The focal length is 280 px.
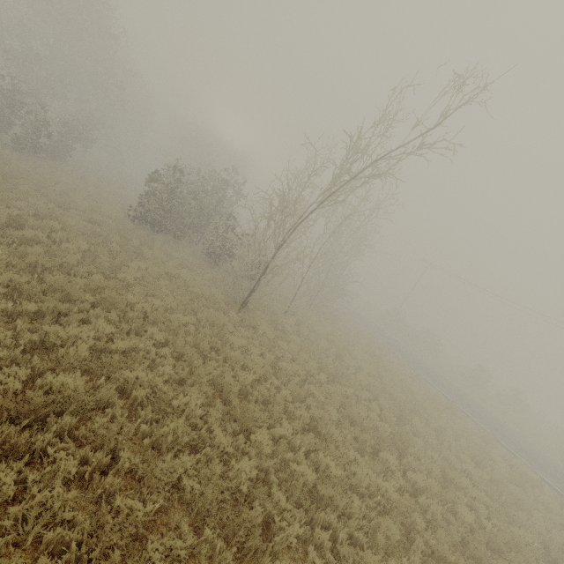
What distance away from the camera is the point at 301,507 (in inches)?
230

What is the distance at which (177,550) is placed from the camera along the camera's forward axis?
3670mm

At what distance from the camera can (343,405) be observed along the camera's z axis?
10523mm

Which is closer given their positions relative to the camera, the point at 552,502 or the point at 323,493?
the point at 323,493

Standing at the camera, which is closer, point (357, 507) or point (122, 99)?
point (357, 507)

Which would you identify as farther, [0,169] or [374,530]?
[0,169]

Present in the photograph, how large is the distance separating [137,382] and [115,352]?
4.25 feet

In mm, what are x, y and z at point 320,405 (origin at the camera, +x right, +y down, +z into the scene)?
(1296, 4185, 9531)

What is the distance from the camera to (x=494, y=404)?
94.3 feet

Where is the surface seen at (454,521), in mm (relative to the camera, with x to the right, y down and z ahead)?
(4778, 6635, 7820)

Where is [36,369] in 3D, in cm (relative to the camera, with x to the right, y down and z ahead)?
(-458, 163, 526)

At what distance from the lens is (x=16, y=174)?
15.0 meters

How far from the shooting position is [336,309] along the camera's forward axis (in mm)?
31344

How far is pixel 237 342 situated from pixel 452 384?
82.1 ft

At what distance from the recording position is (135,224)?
18969mm

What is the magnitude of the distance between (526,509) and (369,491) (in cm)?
875

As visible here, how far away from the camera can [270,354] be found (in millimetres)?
11242

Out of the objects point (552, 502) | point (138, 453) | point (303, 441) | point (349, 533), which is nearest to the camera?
point (138, 453)

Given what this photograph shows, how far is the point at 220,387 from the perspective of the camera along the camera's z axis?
7.93 metres

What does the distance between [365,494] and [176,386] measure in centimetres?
544

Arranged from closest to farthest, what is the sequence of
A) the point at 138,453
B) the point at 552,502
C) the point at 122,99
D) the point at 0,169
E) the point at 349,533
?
1. the point at 138,453
2. the point at 349,533
3. the point at 552,502
4. the point at 0,169
5. the point at 122,99
